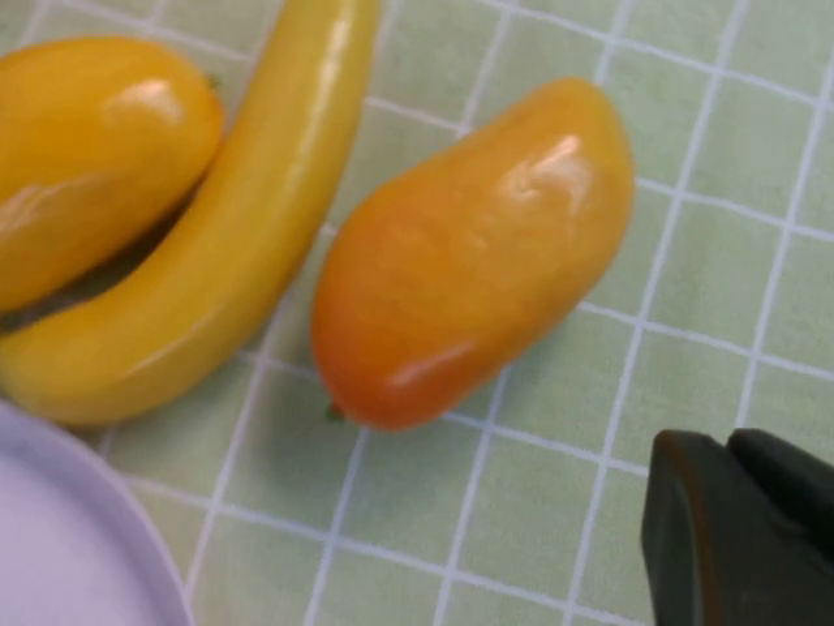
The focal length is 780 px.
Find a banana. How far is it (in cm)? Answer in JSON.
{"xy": [117, 355], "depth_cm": 22.9}
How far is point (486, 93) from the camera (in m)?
0.275
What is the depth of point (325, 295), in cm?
22.0
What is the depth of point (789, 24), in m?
0.276
